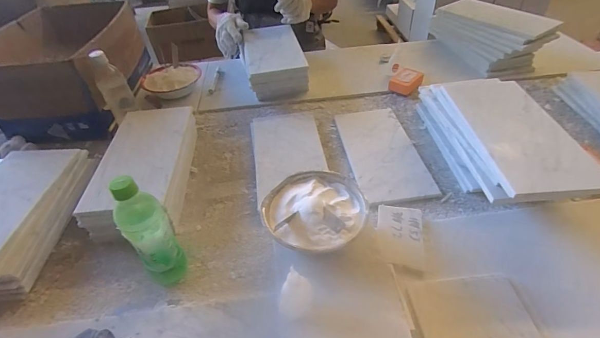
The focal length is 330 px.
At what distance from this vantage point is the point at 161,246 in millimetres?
479

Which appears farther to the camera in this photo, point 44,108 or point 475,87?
point 44,108

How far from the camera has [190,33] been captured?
1845mm

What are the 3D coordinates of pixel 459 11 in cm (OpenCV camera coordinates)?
(49.1, -48.7, 102.4)

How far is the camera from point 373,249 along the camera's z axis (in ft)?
1.509

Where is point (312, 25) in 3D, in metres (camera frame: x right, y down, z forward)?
(0.047, -0.534, 1.235)

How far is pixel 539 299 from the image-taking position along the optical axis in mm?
477

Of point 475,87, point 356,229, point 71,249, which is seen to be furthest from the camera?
point 475,87

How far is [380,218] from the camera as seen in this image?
23.21 inches

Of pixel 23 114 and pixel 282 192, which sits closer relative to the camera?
pixel 282 192

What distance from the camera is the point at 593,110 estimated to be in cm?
77.3

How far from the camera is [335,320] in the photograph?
0.392 m

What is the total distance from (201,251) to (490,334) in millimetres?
462

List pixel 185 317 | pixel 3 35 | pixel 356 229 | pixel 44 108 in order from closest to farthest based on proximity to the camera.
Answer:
pixel 356 229 → pixel 185 317 → pixel 44 108 → pixel 3 35

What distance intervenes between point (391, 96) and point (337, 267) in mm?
606

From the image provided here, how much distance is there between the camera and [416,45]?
1073 millimetres

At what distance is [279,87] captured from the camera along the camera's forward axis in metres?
0.848

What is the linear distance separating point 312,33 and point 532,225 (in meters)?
0.972

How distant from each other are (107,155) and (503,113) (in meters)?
0.755

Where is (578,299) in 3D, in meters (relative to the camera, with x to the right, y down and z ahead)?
(0.404, 0.189, 0.477)

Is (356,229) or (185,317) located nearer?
(356,229)

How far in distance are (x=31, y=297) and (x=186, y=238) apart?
250 millimetres

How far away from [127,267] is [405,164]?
1.853ft
